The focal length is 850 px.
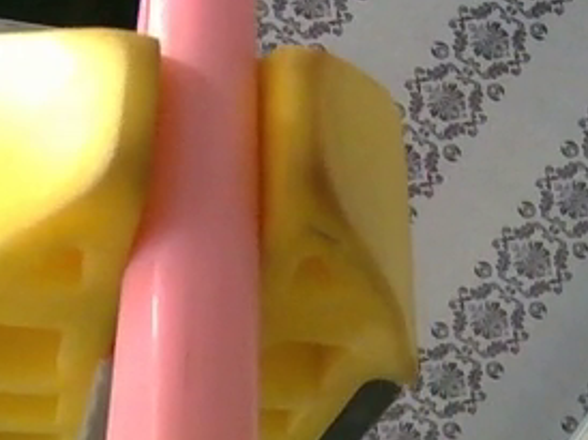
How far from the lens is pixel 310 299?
3.22 inches

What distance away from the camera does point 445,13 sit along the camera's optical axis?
2.276 feet

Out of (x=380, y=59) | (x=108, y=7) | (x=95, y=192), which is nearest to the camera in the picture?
(x=95, y=192)

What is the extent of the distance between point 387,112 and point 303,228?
0.023 m

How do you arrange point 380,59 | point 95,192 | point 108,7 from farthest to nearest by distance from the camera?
point 380,59 > point 108,7 > point 95,192

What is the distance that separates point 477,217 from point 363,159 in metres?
0.635

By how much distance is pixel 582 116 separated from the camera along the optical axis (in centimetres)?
71.5

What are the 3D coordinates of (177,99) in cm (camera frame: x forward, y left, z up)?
(7.3, 1.0, 1.0)

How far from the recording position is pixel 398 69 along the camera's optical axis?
2.257ft

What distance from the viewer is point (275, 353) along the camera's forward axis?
0.092 metres

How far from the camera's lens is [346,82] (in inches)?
3.19

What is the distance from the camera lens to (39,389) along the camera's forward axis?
87mm

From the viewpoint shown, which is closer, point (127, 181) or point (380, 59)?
point (127, 181)

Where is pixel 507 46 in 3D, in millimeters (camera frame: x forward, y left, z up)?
(703, -168, 138)

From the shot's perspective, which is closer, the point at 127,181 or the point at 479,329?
the point at 127,181

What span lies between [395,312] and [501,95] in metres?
0.646

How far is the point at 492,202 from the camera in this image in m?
0.704

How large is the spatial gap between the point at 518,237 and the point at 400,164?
639 millimetres

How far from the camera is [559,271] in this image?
71.4cm

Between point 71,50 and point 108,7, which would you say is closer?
point 71,50

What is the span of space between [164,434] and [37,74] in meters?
0.034

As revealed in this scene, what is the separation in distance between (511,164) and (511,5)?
0.126 metres

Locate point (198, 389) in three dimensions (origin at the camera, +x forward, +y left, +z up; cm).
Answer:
(6.6, 0.8, -1.3)
